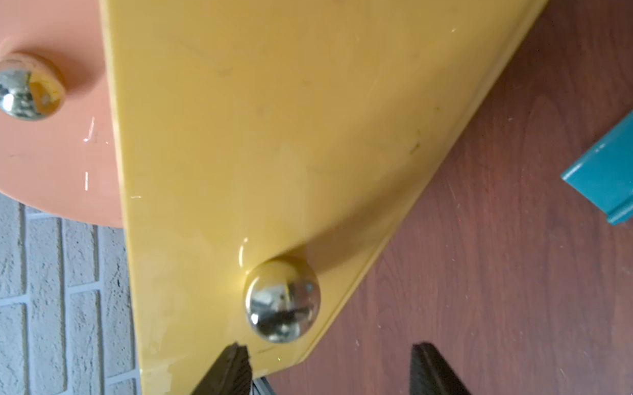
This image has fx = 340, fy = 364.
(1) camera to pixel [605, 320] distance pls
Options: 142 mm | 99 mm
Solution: 142 mm
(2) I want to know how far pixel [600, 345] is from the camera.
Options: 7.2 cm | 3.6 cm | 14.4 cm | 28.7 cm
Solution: 14.4 cm
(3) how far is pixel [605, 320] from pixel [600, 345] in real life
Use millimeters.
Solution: 11 mm
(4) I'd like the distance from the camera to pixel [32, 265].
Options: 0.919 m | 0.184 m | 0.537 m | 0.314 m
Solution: 0.537 m
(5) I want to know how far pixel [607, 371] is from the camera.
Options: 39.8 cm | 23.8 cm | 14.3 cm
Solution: 14.3 cm
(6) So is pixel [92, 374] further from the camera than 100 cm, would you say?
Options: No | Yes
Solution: No
